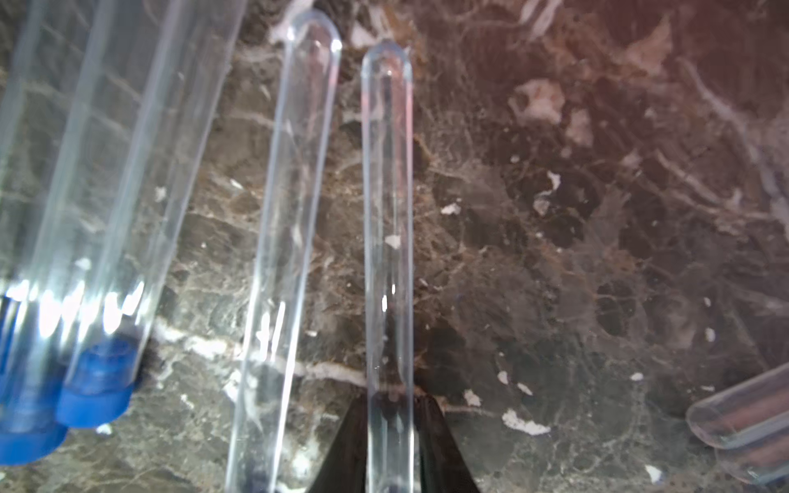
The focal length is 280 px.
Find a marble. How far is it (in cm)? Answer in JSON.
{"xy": [601, 117], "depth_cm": 8.5}
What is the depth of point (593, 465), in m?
0.106
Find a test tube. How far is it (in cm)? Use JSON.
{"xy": [387, 79], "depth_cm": 8.0}
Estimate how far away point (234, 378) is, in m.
0.093
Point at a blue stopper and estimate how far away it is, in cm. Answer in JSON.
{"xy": [97, 392], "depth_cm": 7.8}
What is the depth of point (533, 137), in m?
0.085
